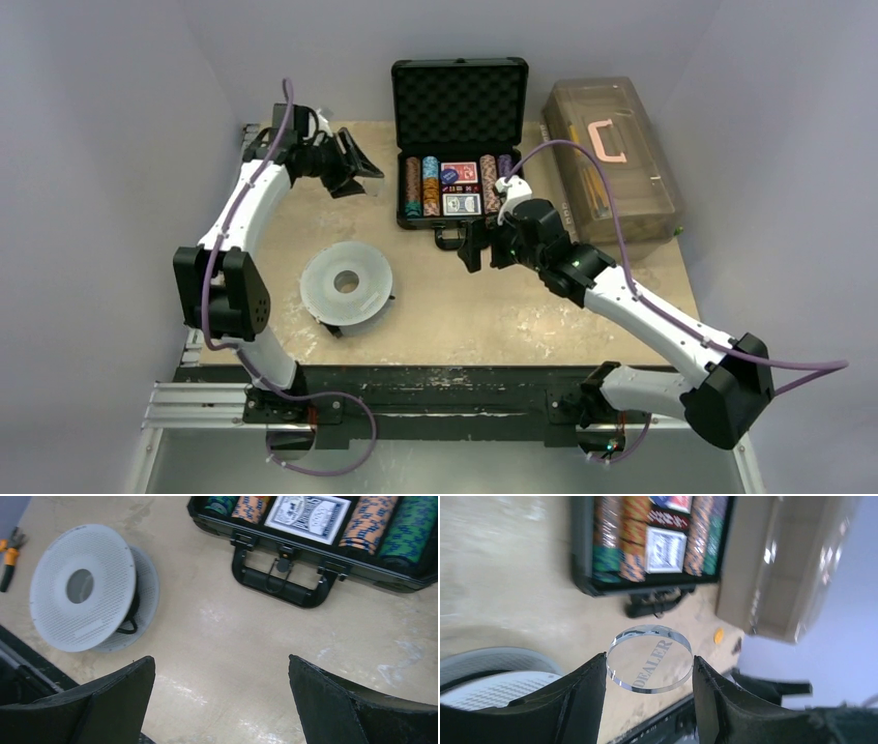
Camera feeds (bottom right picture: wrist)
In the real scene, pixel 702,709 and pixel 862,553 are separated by 77.2 cm, point to point.
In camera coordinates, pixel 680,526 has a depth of 37.6 cm.
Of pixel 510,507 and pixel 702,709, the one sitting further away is pixel 510,507.
